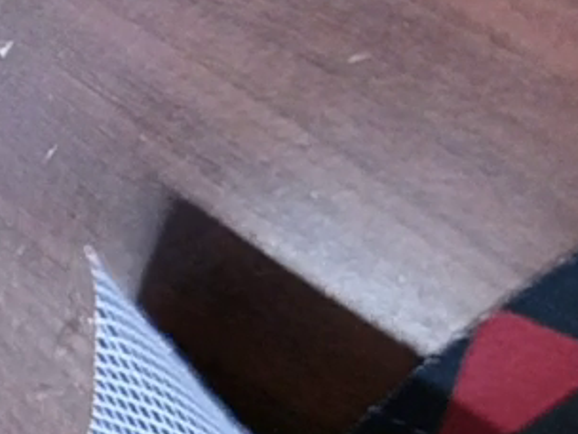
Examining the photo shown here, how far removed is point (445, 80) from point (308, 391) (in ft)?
0.168

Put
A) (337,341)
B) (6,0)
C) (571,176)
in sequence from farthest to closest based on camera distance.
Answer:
(6,0), (337,341), (571,176)

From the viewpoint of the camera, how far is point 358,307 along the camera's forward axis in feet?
0.296

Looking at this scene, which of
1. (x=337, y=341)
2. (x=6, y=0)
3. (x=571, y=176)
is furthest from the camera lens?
(x=6, y=0)

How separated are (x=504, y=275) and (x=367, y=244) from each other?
19 millimetres

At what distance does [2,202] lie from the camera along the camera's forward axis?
136mm

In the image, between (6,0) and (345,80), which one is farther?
(6,0)

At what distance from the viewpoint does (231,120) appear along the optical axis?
0.097 m

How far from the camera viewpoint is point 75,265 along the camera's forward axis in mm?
125

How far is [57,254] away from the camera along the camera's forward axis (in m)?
0.127

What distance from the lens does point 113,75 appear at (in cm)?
10.9

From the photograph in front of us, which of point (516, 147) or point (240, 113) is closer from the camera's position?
point (516, 147)

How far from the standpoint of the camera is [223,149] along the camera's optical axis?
99 mm

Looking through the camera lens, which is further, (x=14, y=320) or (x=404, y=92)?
(x=14, y=320)

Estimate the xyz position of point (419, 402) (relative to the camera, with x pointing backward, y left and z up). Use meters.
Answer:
(-0.085, -0.018, -0.026)

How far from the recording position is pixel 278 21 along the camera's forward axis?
0.089 m

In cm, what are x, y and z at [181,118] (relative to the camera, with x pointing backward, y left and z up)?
(-10.2, 1.7, 1.6)

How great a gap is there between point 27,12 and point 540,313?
110mm

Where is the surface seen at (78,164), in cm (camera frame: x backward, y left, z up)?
(-11.8, 4.0, 1.0)

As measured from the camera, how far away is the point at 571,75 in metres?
0.069

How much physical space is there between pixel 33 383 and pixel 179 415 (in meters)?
0.055

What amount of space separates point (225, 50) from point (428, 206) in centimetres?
3.9

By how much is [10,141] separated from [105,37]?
38 mm
